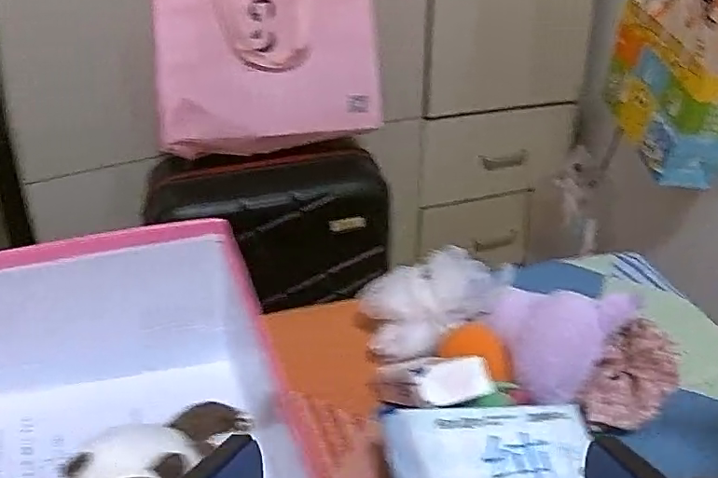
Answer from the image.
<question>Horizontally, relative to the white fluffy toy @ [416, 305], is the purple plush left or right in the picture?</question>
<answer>right</answer>
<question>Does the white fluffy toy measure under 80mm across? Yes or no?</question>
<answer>yes</answer>
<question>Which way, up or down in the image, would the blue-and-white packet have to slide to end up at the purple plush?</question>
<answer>up</answer>
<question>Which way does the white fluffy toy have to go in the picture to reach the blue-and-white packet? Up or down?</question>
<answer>down</answer>
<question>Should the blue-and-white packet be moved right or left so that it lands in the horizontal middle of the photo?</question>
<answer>left</answer>
